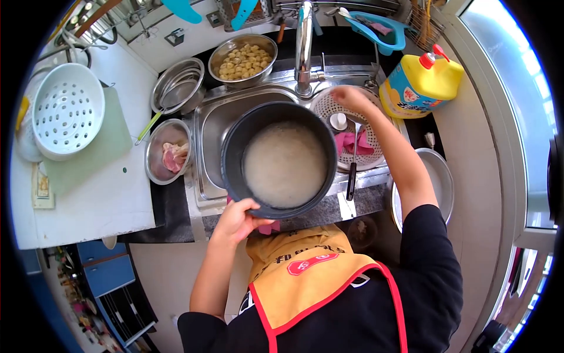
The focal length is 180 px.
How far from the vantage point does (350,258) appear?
235mm

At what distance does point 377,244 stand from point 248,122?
1.170 metres

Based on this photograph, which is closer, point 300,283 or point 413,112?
point 300,283

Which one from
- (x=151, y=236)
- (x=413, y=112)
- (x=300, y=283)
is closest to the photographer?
(x=300, y=283)

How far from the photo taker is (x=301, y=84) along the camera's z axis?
52.8cm

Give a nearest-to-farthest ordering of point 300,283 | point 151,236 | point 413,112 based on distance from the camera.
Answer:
1. point 300,283
2. point 413,112
3. point 151,236

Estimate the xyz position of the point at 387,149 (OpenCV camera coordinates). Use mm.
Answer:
(209, -63, 332)

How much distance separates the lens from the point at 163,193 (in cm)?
53.6

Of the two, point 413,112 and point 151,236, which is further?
point 151,236

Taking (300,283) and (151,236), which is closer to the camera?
(300,283)

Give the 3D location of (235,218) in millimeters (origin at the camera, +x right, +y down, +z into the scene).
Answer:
(-93, 71, 312)

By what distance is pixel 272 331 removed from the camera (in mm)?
151

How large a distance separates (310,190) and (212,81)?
2.032 ft

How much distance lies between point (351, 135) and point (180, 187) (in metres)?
0.628

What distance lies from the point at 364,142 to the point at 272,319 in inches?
23.65

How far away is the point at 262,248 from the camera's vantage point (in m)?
0.507

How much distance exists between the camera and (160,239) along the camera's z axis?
52.4 centimetres

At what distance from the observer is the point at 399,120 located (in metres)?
0.555

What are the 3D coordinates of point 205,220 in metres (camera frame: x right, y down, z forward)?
(-0.265, 0.134, 0.534)

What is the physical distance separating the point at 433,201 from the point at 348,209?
30.2 centimetres

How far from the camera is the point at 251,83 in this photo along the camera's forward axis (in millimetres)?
535

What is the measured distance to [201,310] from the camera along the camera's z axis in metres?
0.248

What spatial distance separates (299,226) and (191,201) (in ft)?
1.183
